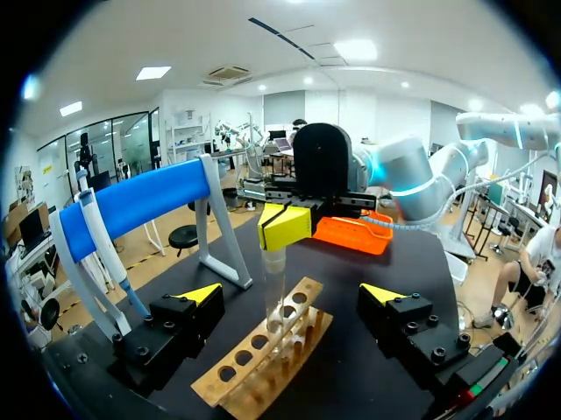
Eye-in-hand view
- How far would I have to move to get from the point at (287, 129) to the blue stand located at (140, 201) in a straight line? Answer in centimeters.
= 595
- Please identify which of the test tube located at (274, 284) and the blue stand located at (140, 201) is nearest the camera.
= test tube
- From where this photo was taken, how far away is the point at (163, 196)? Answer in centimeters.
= 23
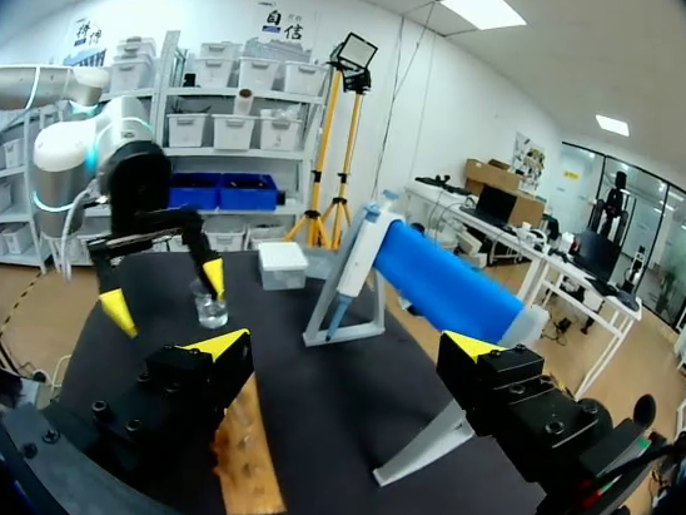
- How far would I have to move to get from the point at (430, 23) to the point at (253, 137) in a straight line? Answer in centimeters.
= 228
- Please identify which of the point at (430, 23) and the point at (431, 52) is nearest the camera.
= point at (430, 23)
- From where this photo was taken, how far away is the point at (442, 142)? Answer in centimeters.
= 276
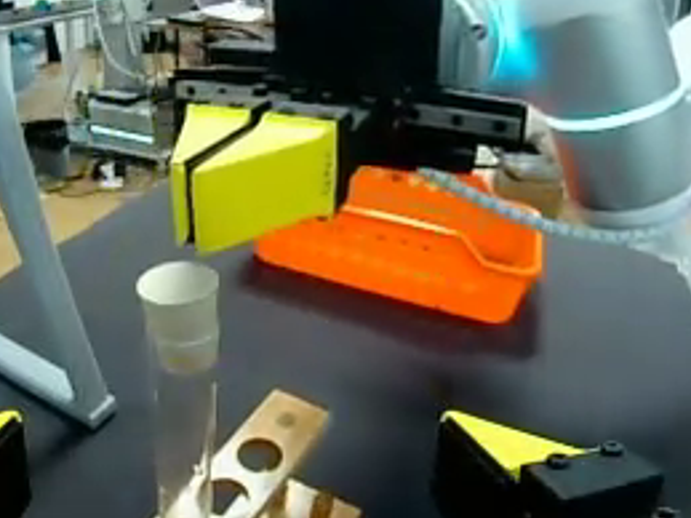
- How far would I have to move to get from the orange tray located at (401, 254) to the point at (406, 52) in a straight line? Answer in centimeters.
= 32
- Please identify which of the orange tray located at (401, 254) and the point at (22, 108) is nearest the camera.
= orange tray located at (401, 254)
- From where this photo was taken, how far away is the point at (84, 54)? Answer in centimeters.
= 479
